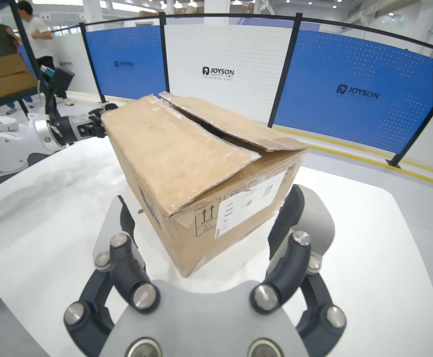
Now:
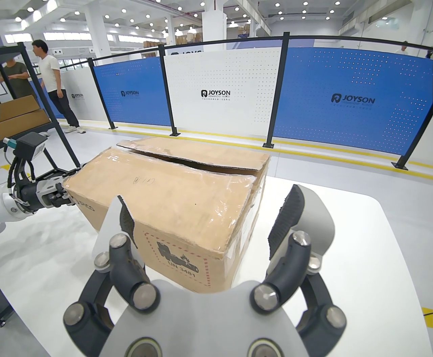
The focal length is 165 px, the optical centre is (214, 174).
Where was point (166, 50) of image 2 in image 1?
[167, 19]
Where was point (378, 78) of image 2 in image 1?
[385, 73]
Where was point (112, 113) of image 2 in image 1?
[103, 85]
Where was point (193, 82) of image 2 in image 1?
[195, 57]
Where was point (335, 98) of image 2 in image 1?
[341, 89]
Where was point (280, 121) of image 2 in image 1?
[282, 108]
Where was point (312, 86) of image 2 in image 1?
[318, 74]
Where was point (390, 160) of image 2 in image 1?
[385, 157]
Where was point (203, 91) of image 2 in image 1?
[204, 68]
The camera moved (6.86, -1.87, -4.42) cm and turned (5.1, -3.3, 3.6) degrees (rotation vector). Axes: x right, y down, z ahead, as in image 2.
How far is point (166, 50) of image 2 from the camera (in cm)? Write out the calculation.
Match in image 1: (167, 19)
Lens distortion: too large to triangulate
Depth ≈ 221.2 cm
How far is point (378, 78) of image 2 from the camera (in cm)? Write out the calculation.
Match in image 1: (385, 73)
Lens distortion: too large to triangulate
Depth ≈ 145.9 cm
